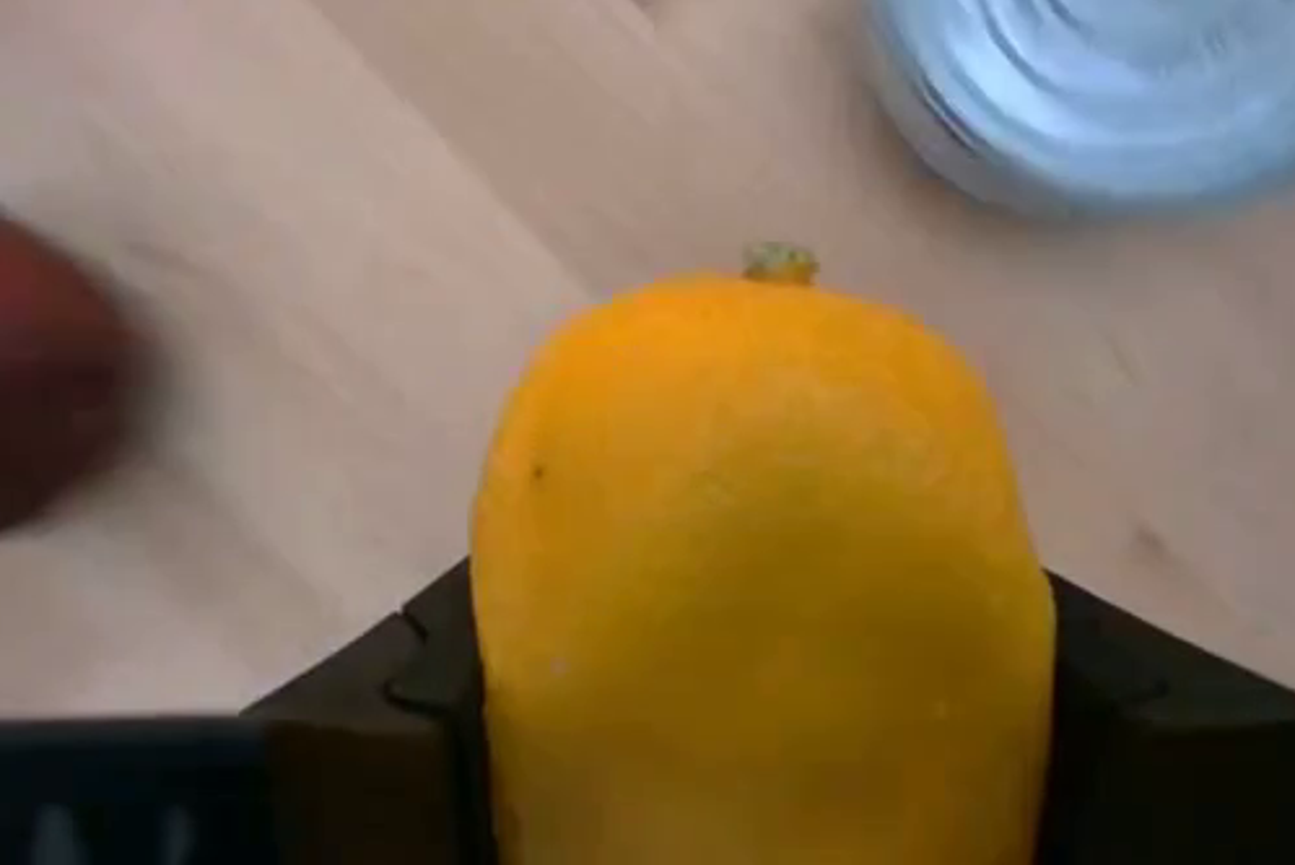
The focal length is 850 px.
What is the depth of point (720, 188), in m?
0.168
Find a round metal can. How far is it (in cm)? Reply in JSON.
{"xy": [1161, 48], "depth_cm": 12.6}
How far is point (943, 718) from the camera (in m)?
0.066
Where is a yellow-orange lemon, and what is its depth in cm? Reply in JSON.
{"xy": [759, 567], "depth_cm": 6.5}
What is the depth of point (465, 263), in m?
0.176
